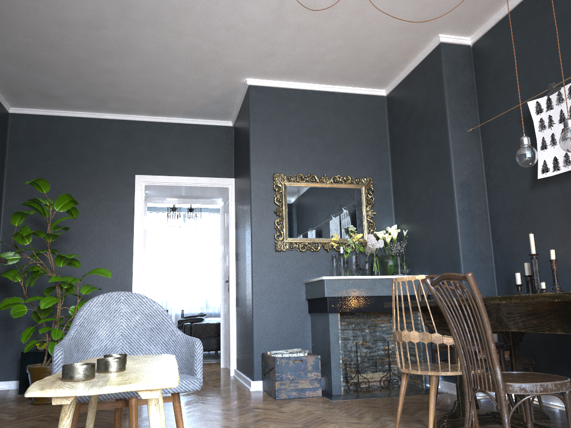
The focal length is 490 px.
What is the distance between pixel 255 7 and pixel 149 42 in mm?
1041

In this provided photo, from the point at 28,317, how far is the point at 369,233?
143 inches

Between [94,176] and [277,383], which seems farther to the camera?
[94,176]

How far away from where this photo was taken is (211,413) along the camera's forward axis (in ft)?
11.3

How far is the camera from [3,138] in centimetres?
532

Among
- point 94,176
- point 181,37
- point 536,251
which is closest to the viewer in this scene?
point 536,251

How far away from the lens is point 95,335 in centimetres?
235

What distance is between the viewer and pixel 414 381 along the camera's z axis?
14.5ft

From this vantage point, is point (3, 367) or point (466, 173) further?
point (3, 367)

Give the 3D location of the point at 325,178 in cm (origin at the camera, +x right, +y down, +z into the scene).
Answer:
(40, -44, 495)

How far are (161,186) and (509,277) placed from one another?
399 centimetres

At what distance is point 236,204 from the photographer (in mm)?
5745

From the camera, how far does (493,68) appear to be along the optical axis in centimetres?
406

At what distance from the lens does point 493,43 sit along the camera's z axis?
13.3ft

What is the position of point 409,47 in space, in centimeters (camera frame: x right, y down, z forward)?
(112, -157, 446)

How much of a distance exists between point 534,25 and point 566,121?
1521 mm

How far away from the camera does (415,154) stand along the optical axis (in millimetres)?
4685

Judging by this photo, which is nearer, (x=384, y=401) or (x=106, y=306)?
(x=106, y=306)

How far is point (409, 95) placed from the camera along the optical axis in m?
4.82

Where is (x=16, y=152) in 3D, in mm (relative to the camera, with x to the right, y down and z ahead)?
(-2950, -756, 5422)

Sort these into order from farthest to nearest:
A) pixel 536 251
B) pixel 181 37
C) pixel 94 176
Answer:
pixel 94 176 → pixel 181 37 → pixel 536 251

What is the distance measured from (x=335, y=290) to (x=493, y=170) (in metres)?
1.62

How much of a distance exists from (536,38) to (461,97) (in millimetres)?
766
